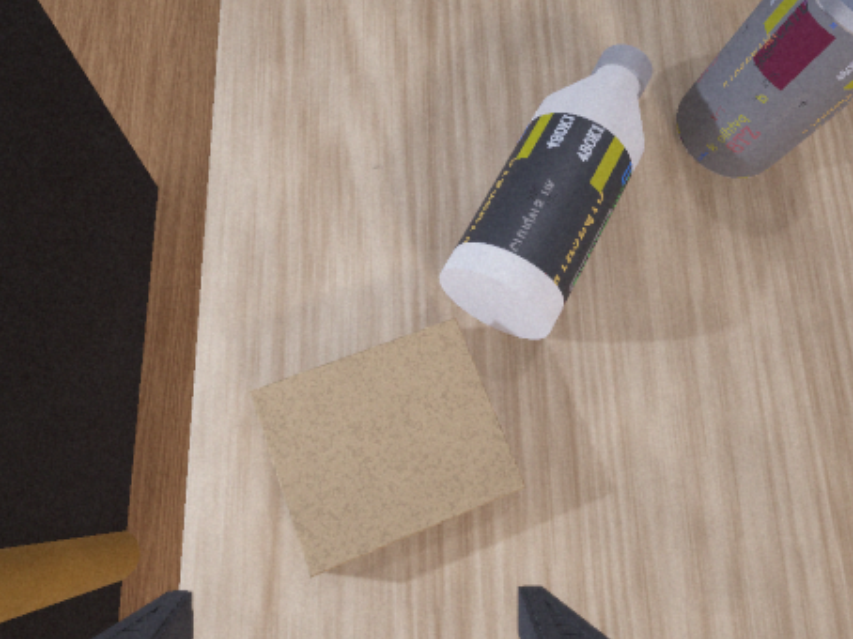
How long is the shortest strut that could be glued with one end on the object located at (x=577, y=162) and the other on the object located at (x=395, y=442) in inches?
0.5 in.
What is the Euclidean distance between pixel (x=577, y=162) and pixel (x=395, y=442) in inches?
6.2 in.
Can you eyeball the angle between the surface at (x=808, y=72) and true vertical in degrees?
0°.
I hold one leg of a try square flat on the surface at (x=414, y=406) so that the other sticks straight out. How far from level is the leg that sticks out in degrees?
90°.
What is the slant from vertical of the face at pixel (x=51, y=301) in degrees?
0°.
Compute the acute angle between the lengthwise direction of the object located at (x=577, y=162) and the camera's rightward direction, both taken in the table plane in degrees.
61°.
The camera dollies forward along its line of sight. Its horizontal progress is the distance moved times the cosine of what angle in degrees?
73°.
